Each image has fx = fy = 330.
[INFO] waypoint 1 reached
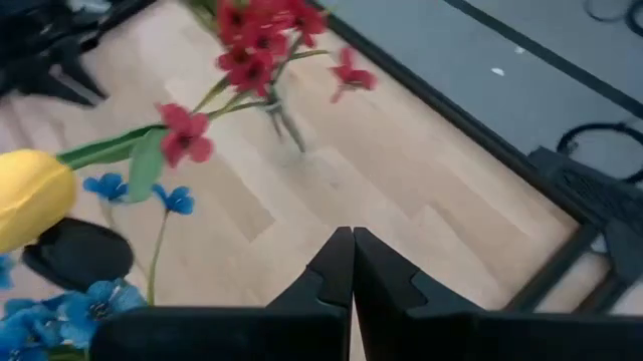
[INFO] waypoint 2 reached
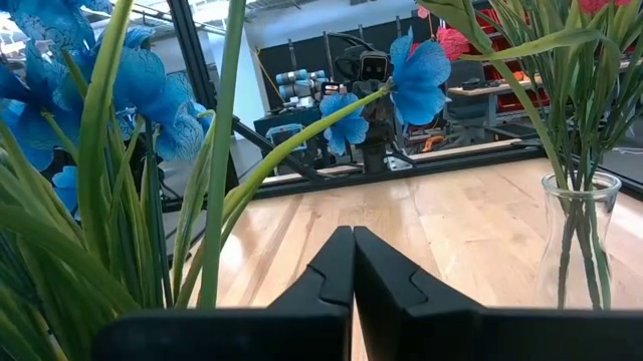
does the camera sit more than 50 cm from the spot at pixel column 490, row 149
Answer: Yes
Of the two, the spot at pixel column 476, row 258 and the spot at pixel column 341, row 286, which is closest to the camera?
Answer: spot at pixel column 341, row 286
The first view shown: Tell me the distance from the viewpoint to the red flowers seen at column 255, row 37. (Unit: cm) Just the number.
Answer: 19.9
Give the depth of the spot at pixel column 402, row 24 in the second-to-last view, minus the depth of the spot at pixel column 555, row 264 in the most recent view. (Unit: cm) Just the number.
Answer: 143.2
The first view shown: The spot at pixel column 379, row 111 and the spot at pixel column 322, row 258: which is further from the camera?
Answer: spot at pixel column 379, row 111
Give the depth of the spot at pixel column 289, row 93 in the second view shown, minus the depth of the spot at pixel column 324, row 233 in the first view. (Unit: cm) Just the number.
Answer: 241.0
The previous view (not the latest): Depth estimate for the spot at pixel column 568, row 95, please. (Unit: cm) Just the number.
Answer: 143.3
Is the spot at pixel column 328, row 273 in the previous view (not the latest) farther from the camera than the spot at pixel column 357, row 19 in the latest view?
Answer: No
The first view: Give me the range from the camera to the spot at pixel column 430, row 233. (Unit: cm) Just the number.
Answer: 43.5
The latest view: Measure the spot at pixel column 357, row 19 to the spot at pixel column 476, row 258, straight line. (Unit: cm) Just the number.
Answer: 455.4
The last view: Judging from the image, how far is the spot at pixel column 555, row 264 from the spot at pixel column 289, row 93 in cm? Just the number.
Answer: 277.9
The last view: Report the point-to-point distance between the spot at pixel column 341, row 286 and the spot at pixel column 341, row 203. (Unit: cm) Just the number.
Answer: 61.0
